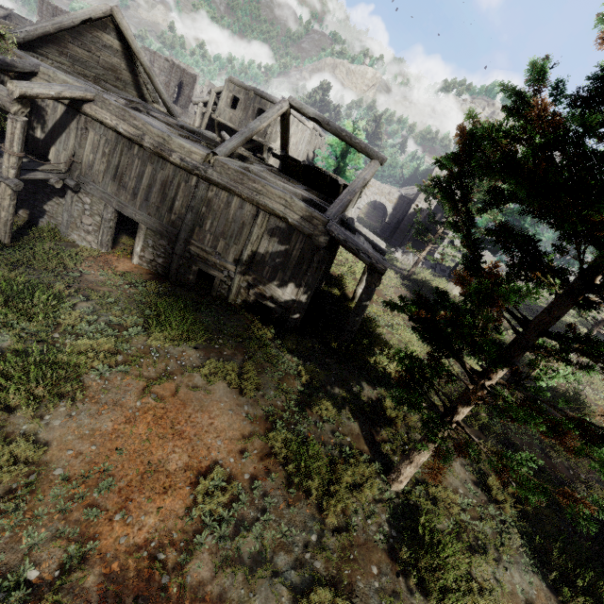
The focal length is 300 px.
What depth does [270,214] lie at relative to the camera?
33.4 feet

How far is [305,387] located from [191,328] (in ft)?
11.7

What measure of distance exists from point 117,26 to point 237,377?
59.0ft

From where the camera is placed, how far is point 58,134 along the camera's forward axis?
1092cm

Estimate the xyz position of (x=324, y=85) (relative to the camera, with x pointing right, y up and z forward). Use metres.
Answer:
(5.28, 51.55, 71.88)

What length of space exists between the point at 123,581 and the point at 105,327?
517cm

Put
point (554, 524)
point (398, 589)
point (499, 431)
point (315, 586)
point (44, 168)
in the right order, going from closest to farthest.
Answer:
point (315, 586) < point (398, 589) < point (554, 524) < point (499, 431) < point (44, 168)

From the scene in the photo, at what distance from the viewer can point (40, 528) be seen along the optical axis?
4.36 metres

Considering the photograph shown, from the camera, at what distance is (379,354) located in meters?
10.9

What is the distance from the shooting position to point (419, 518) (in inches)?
242

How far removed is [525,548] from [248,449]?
639 centimetres

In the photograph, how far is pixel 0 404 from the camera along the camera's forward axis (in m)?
5.22

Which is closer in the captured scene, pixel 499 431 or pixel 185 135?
pixel 499 431

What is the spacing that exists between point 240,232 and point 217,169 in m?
2.17

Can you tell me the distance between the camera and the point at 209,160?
34.6 ft

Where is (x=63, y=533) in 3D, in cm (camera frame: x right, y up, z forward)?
(-348, -338, 441)

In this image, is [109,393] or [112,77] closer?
[109,393]

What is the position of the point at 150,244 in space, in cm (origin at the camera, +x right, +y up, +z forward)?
(-571, 215, 1138)

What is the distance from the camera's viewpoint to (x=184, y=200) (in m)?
10.7

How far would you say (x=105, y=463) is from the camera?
5.26 m

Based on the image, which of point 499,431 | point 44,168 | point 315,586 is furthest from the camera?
point 44,168

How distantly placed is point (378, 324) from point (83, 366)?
1119cm
